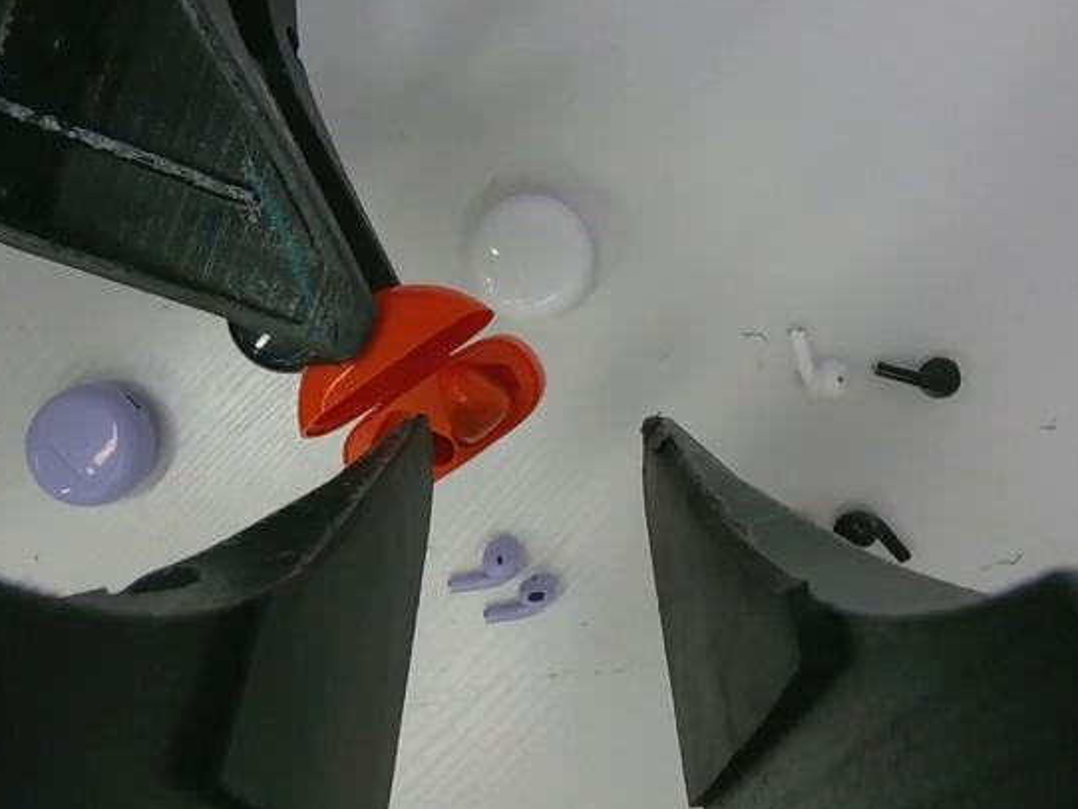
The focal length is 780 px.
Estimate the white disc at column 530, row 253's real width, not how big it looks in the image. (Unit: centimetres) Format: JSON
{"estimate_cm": 5}
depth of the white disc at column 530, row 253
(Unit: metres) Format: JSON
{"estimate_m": 0.30}
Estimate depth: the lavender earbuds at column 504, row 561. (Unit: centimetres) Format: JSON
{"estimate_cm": 31}
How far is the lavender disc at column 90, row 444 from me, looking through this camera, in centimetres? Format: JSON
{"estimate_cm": 31}
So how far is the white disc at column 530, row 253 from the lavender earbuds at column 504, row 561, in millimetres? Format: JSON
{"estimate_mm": 122}
